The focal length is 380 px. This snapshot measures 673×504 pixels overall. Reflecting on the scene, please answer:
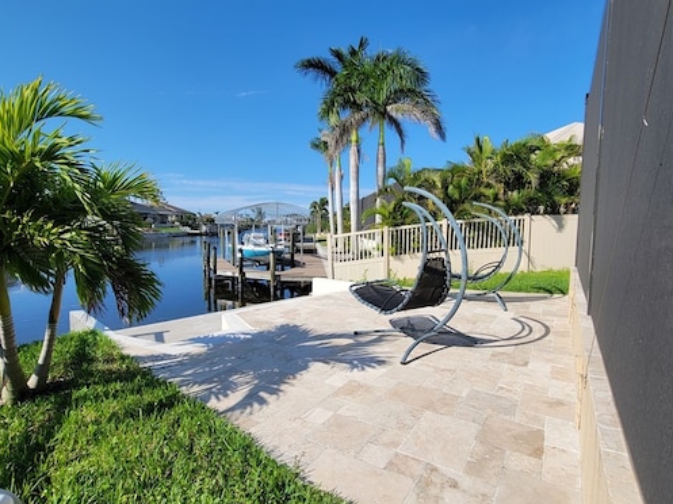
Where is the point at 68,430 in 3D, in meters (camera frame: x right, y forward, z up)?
(-1.94, 2.73, -1.28)

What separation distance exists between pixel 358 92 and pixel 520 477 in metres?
12.8

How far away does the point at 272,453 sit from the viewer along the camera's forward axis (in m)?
2.47

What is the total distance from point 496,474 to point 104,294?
326 cm

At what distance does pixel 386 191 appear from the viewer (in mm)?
11366

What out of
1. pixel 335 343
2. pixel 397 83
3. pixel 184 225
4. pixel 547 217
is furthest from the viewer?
pixel 184 225

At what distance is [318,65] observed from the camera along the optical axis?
1370cm

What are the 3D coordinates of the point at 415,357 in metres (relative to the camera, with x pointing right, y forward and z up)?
(0.86, 4.10, -1.14)

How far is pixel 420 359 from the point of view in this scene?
13.2ft

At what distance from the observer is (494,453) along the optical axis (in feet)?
7.83

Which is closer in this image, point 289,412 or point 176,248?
point 289,412

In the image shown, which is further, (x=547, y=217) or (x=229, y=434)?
(x=547, y=217)

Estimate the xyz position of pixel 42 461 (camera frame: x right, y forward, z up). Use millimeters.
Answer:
(-1856, 2387, -1320)

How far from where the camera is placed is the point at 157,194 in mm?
3630

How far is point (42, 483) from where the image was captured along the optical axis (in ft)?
7.14

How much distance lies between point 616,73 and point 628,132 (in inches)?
37.5

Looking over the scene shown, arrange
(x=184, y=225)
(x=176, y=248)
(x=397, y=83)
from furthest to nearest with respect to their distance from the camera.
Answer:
(x=184, y=225) > (x=176, y=248) > (x=397, y=83)

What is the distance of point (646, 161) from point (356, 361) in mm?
3184

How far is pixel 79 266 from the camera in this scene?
285cm

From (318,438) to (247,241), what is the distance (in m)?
27.5

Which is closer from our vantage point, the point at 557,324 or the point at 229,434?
the point at 229,434

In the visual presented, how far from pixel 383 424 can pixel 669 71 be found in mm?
2498

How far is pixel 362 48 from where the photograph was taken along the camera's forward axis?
13425 mm
